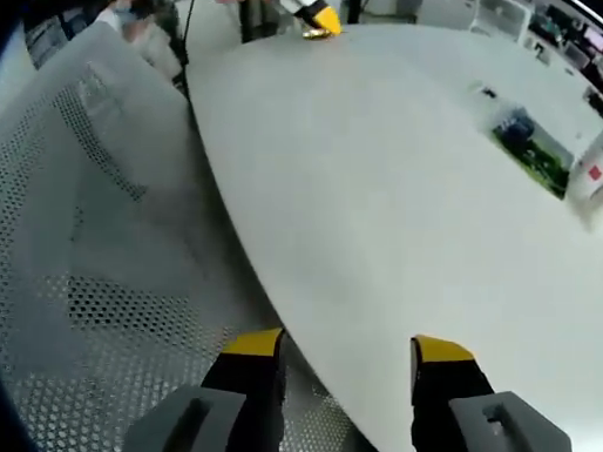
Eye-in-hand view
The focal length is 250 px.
For the log: distance between point [438, 272] and point [223, 26]? In centimeters, please. Return JSON.
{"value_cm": 170.0}
For the log: distance between point [532, 233] and point [386, 180]? In centimeters, please. Return JSON.
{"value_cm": 14.2}
For the log: distance between point [391, 319] and point [340, 242]? In centimeters, please. Return JSON.
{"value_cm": 5.7}
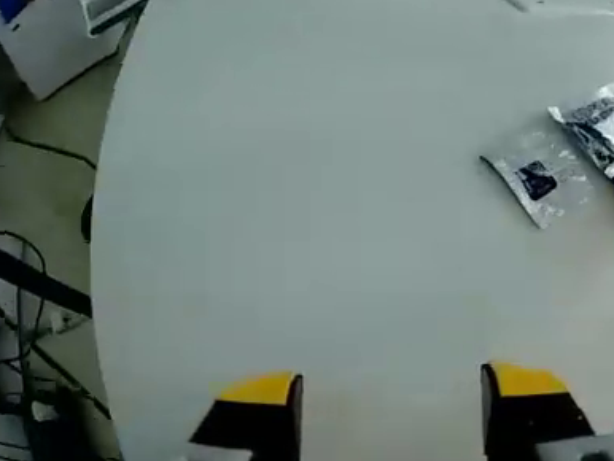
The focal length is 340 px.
For the log: distance between point [353, 189] and point [433, 150]? In centimeters, please. Return JSON.
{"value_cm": 5.5}
For the log: distance between point [412, 88] and point [535, 352]? In centimeters, please. Return JSON.
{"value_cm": 18.5}
For the log: distance between point [403, 382] and point [380, 85]? In centimeters, please. Return JSON.
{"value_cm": 19.0}
